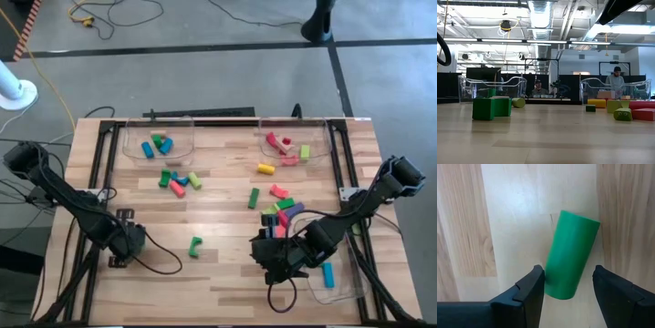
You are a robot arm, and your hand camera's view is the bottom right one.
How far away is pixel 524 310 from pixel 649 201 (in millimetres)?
117

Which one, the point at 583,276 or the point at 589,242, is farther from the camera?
the point at 583,276

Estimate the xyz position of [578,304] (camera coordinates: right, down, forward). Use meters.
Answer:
(0.031, 0.055, 0.138)

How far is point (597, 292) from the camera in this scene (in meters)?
0.09

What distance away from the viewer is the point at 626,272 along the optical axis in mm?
124

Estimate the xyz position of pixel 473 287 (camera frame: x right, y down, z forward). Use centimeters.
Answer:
(-7.0, 4.0, 14.6)

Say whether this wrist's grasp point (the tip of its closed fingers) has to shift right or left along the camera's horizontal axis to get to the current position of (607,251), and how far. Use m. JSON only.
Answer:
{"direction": "right", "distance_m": 0.035}

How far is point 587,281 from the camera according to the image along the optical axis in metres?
0.13

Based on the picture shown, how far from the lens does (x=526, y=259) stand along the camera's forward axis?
13.2 cm

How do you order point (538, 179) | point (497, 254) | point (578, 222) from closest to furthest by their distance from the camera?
point (578, 222)
point (538, 179)
point (497, 254)

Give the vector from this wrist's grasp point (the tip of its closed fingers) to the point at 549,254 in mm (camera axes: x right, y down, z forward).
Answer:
(-14, -14, 1)

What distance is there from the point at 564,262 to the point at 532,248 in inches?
1.52

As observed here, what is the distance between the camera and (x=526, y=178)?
0.376 feet

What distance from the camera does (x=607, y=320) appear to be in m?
0.08

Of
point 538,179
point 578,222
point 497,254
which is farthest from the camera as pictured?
point 497,254

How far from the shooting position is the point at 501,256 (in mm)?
134

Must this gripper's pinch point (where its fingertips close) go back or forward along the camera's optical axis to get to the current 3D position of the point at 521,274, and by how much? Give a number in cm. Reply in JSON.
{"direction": "forward", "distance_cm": 2.8}

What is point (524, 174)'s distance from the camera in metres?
0.11

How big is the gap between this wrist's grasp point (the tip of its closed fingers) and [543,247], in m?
0.03

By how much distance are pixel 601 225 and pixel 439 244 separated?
14.3cm

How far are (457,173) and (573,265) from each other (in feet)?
0.38

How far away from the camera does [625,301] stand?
6.2cm

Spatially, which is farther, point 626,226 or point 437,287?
point 437,287

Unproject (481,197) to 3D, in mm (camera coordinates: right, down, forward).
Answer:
(-52, -39, 122)

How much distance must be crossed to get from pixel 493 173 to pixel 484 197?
0.065ft

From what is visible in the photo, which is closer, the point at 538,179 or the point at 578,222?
the point at 578,222

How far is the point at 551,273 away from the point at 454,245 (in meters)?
0.09
